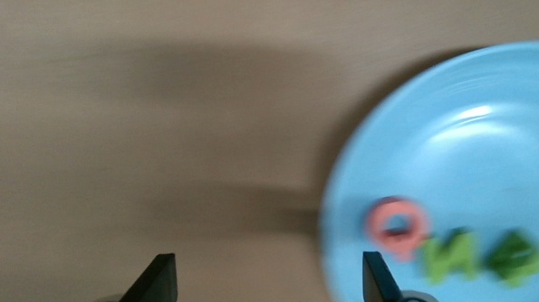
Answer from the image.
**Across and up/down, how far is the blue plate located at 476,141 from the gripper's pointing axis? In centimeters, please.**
right by 11.3; up by 5.2

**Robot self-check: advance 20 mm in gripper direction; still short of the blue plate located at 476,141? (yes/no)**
yes

